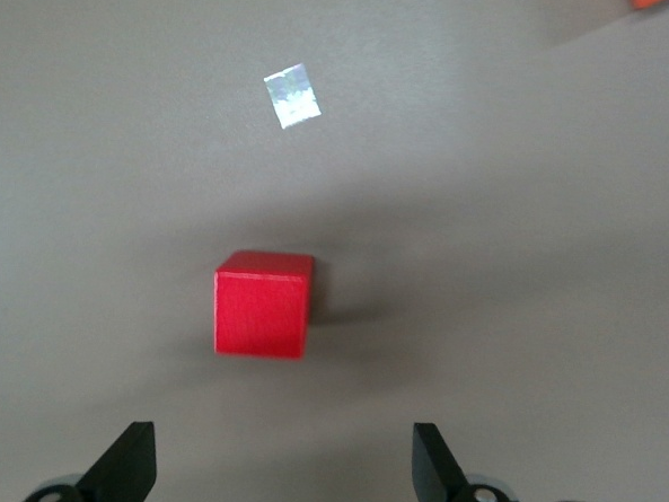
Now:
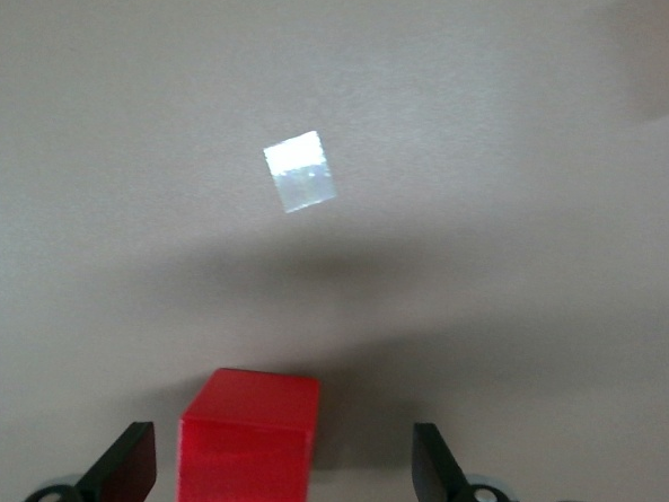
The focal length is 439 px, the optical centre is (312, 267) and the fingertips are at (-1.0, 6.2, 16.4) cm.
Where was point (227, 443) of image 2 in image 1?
[248, 289]
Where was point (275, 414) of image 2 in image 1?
[281, 271]
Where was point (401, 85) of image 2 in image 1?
[366, 24]
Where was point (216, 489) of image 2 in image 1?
[241, 320]
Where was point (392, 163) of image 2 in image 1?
[361, 86]
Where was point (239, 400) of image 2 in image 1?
[254, 265]
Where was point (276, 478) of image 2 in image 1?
[284, 313]
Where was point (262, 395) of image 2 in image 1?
[271, 263]
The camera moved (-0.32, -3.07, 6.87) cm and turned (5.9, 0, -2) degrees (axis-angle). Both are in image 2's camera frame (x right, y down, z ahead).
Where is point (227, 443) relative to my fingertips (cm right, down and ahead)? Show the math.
Match in image 1: (248, 289)
Lens distortion: small
Corrected for the turn = (248, 289) rotated by (-5.9, 0, 2) degrees = (246, 332)
Parallax in y = 332 - 443 = -111 px
Pixels from centre = 332 - 267 = 65 px
Depth = (focal length * move down - pixels from centre * move ahead) / parallax = (439 * (-3.07) - 65 * 6.87) / (-111) = (-1347.73 - 446.55) / (-111) = -1794.28 / (-111) = 16.2 cm
Right of the camera = (x - centre x) * depth / focal length = (227 - 312) * 16.2 / 439 = -3.1 cm
Down from the camera = (y - centre y) * depth / focal length = (443 - 267) * 16.2 / 439 = 6.5 cm
From the fingertips = (right, down, depth) - fingertips = (-3.1, 6.5, 16.2) - (-1.0, 6.2, 16.4) = (-2.1, 0.3, -0.2) cm
Would the fingertips close on that exact spot? maybe
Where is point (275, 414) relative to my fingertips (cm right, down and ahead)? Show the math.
Match in image 1: (281, 271)
Lens distortion: small
Corrected for the turn = (281, 271) rotated by (-5.9, 0, 2) degrees = (280, 315)
Parallax in y = 315 - 414 = -99 px
Pixels from centre = 315 - 267 = 48 px
Depth = (focal length * move down - pixels from centre * move ahead) / parallax = (439 * (-3.07) - 48 * 6.87) / (-99) = (-1347.73 - 329.76) / (-99) = -1677.49 / (-99) = 16.9 cm
Right of the camera = (x - centre x) * depth / focal length = (275 - 312) * 16.9 / 439 = -1.4 cm
Down from the camera = (y - centre y) * depth / focal length = (414 - 267) * 16.9 / 439 = 5.7 cm
From the fingertips = (right, down, depth) - fingertips = (-1.4, 5.7, 16.9) - (-1.0, 6.2, 16.4) = (-0.4, -0.5, 0.5) cm
Would the fingertips close on that exact spot? maybe
